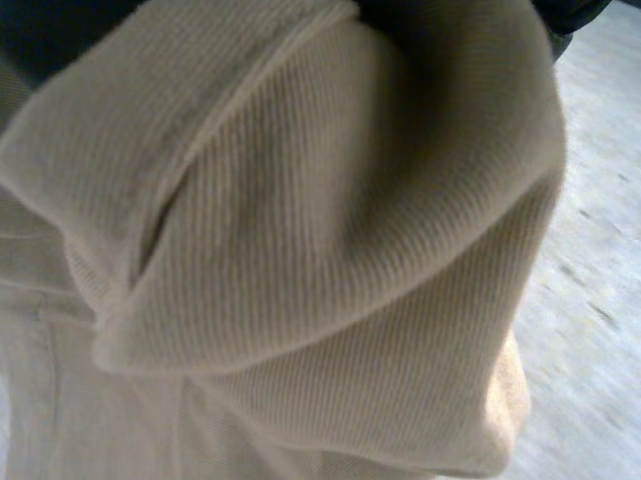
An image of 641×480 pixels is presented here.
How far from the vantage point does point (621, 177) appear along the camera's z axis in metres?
0.693

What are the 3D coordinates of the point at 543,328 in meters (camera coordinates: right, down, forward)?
(0.298, 0.119, 0.533)

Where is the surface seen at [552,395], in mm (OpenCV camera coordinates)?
(282, 189, 485)

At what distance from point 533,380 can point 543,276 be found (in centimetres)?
15.7

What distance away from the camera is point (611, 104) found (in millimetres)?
809

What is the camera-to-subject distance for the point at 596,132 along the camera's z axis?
75.7 cm

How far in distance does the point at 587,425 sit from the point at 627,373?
95 mm

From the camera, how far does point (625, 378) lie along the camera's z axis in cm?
49.8

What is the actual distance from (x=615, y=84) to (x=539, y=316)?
0.631 m

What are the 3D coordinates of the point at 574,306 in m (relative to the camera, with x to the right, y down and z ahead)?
(0.353, 0.092, 0.553)

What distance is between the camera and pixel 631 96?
825 mm

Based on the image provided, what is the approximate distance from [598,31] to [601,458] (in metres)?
0.995

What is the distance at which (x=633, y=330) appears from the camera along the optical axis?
1.753ft

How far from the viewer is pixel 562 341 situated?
1.718ft

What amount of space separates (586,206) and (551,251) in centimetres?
12.6

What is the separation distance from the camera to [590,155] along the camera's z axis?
28.30 inches

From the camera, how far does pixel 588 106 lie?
0.803 metres
